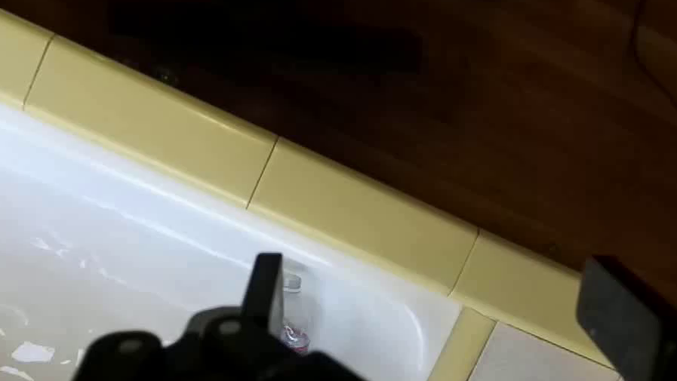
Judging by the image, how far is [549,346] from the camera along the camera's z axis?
420 millimetres

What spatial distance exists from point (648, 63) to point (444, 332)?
4.294 ft

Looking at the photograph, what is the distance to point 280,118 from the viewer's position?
1386 millimetres

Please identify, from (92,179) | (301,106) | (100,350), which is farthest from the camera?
(301,106)

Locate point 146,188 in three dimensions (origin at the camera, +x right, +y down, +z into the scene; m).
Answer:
(-0.142, -0.001, 0.404)

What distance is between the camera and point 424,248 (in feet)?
1.311

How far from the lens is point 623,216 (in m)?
1.495

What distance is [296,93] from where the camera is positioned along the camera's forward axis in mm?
1377

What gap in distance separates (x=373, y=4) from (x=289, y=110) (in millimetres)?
325

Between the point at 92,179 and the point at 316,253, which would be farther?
the point at 92,179

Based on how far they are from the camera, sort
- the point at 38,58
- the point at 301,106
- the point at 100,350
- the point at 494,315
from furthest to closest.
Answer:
the point at 301,106 > the point at 494,315 > the point at 38,58 > the point at 100,350

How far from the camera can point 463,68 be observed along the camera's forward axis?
55.40 inches

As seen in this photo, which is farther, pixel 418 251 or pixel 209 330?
pixel 418 251

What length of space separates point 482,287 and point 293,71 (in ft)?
3.446

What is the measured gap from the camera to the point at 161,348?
0.352ft

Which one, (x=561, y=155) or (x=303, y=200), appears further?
(x=561, y=155)

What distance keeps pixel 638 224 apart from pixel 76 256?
1.424 metres

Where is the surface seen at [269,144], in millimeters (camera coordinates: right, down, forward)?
(-48, -32, 383)

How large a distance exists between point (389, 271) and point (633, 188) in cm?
131.7

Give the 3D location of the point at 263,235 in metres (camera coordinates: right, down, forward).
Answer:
(-0.055, 0.033, 0.406)

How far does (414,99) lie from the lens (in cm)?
140.7

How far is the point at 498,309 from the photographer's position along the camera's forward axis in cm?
40.8

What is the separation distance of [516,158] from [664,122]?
1.299ft
